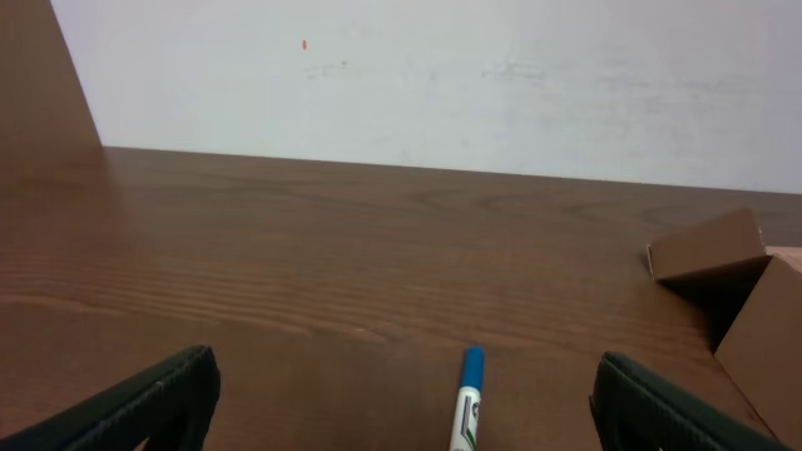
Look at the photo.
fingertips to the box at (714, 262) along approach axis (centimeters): 20
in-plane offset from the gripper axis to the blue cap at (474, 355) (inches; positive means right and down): 2, 6
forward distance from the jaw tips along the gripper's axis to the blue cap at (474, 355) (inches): 6
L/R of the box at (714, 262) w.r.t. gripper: right
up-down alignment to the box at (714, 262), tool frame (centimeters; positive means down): 9
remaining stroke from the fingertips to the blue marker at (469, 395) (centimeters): 12
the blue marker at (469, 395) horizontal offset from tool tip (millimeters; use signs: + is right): 44
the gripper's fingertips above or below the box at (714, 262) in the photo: below
